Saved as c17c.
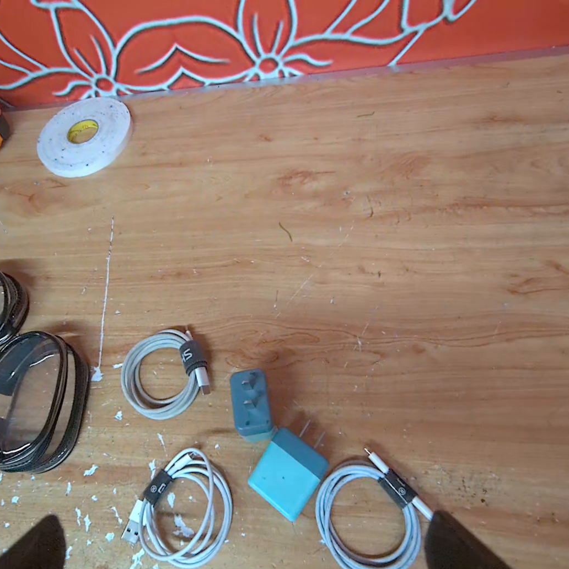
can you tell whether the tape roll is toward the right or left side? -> left
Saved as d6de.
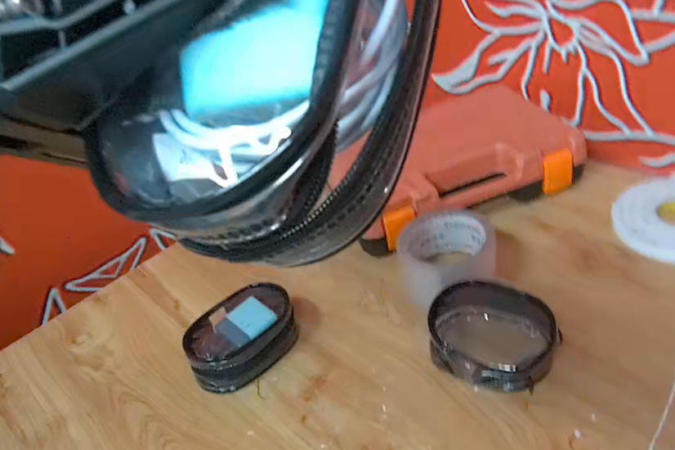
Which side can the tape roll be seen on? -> right
